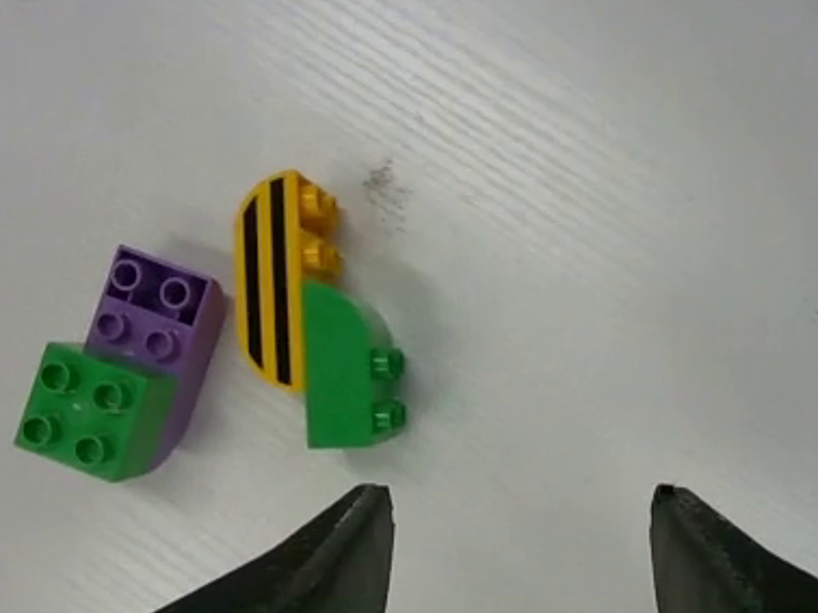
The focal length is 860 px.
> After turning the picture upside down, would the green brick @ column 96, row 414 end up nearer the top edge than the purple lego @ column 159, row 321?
yes
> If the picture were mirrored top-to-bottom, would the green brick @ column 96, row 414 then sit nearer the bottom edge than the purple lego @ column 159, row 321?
no
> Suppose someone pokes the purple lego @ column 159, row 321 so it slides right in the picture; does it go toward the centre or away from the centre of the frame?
toward the centre
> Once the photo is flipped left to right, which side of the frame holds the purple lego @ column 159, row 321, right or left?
right
